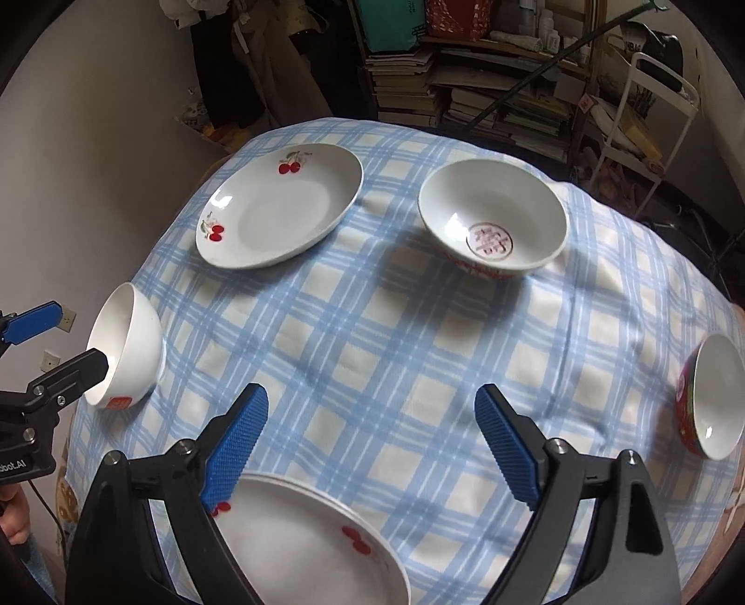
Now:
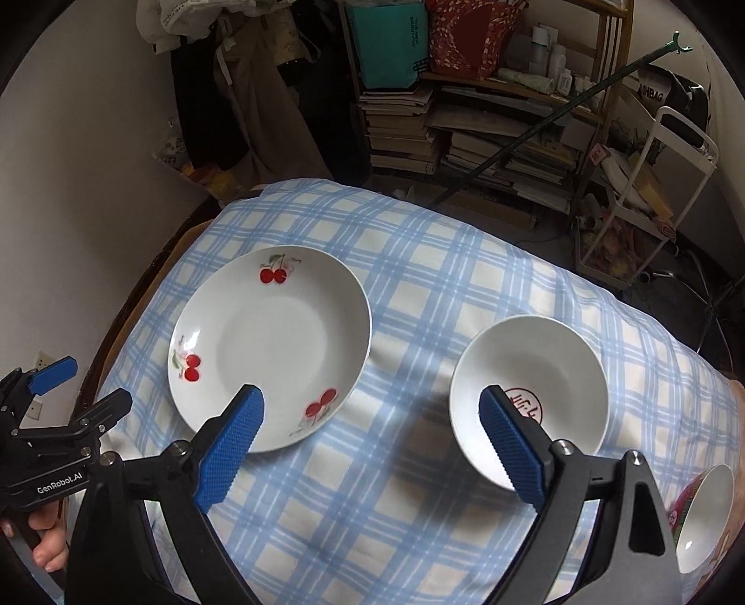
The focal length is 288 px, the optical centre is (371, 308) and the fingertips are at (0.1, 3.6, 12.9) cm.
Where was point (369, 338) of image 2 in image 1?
[359, 189]
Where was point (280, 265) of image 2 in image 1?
[295, 159]
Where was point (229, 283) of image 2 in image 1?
[252, 176]
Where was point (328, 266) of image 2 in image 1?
[335, 153]
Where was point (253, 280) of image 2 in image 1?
[272, 173]
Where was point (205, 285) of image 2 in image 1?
[233, 178]
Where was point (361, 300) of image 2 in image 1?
[358, 169]
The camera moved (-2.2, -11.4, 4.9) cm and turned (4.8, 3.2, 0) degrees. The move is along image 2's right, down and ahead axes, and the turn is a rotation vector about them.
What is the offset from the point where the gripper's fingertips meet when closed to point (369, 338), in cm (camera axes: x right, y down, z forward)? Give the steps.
In image 1: (359, 189)
Lens distortion: too large to triangulate
Estimated depth ≈ 20.1 cm
Right of the camera = (x − centre x) × depth ÷ focal length = (369 − 371) × 20.1 ÷ 288 = -0.1 cm
Down from the camera = (y − centre y) × depth ÷ focal length = (338 − 308) × 20.1 ÷ 288 = 2.1 cm
Offset = (right, down, depth) − fingertips = (-0.1, 2.1, 20.1) − (0.1, 3.6, 12.9) = (-0.2, -1.5, 7.2) cm
Between the fingers? no
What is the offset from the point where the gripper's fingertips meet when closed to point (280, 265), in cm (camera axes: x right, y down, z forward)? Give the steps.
In image 1: (295, 159)
Lens distortion: too large to triangulate
Estimated depth ≈ 26.9 cm
Right of the camera ≈ -8.9 cm
Down from the camera ≈ -4.2 cm
Offset = (right, down, depth) − fingertips = (-8.9, -4.2, 26.9) − (0.1, 3.6, 12.9) = (-9.0, -7.8, 14.0) cm
Between the fingers? no
